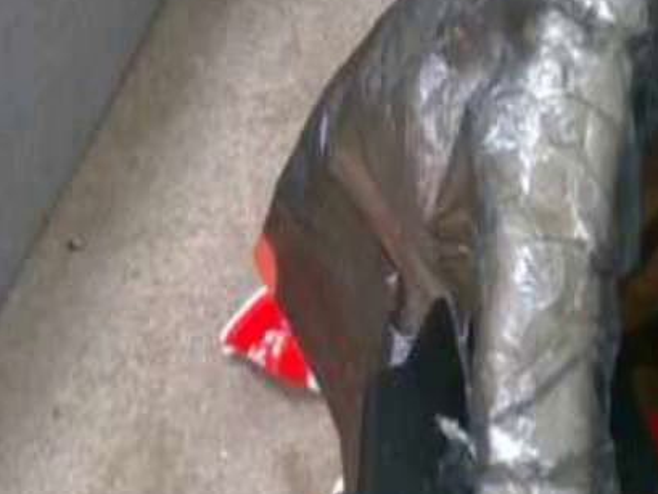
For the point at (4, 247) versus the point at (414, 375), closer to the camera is the point at (414, 375).
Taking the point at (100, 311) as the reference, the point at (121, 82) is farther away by 12.5 cm.
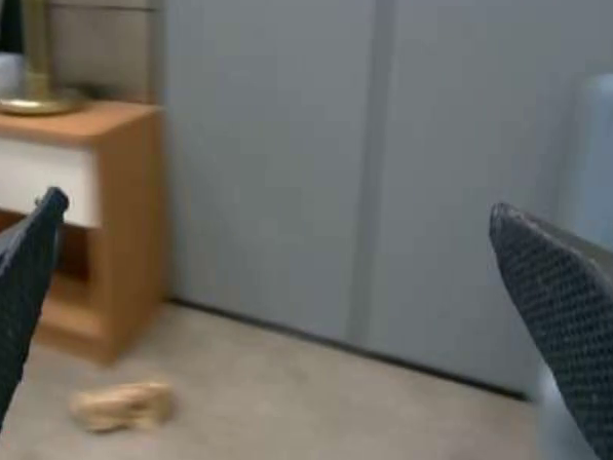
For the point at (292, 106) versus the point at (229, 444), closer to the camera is the point at (229, 444).
